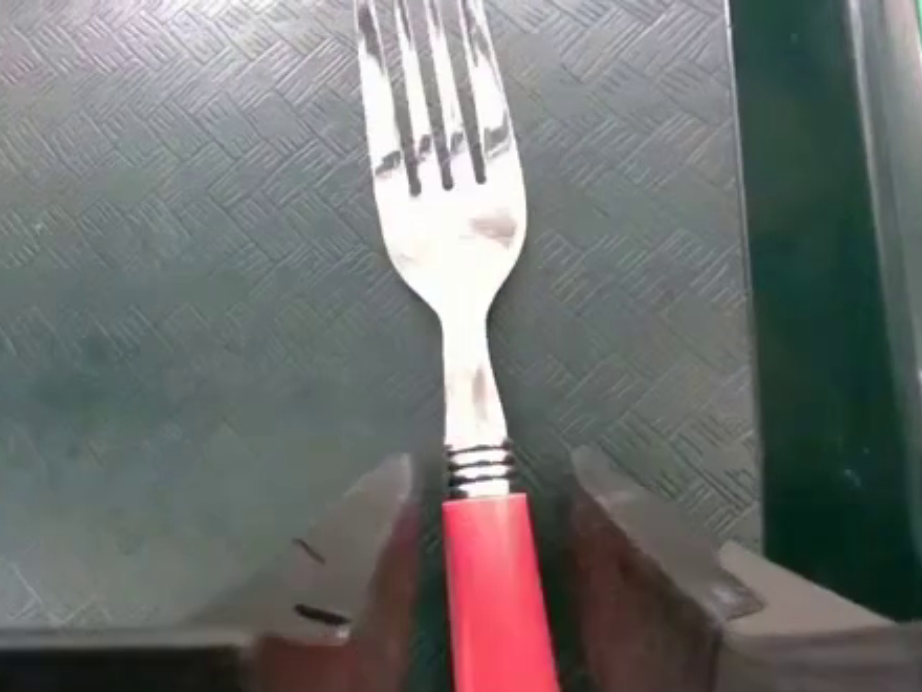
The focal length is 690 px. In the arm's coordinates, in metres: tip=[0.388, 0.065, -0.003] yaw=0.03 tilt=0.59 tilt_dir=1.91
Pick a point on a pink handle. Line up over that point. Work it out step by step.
Pink handle: at (499, 609)
Spot straight below the gripper: (503, 494)
Gap right in the image ≈ 0.000 m
Gap up in the image ≈ -0.016 m
Image right, in the arm's axes = (cos(yaw), sin(yaw)) = (cos(0.03), sin(0.03)) = (1.000, 0.030)
Image up, in the arm's axes = (-sin(yaw), cos(yaw)) = (-0.030, 1.000)
Move = gap right * image right + gap up * image up = 0.000 * (1.000, 0.030) + (-0.016) * (-0.030, 1.000) = (0.000, -0.016) m
Goal = tip + move = (0.388, 0.065) + (0.000, -0.016) = (0.388, 0.049) m
Length of the move = sqrt(0.000^2 + (-0.016)^2) = 0.016 m
Lined up already (within 0.02 m)? 0.016 < 0.02, so yes
